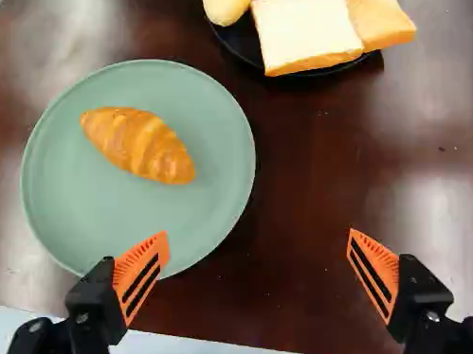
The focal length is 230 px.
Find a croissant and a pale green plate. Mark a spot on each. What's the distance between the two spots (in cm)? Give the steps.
Croissant: at (135, 139), depth: about 22.4 cm
Pale green plate: at (90, 210), depth: about 25.0 cm
Gap in the image plane: about 9.8 cm
Depth gap = 25.0 - 22.4 = 2.6 cm
Straight-line distance = sqrt(gap in the image plane^2 + depth gap^2) = sqrt(9.8^2 + 2.6^2) = 10.1 cm
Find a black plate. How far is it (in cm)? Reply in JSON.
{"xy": [238, 37], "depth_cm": 29.5}
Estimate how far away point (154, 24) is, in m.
0.307
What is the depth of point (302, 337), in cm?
22.9
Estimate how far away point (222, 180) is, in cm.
25.0
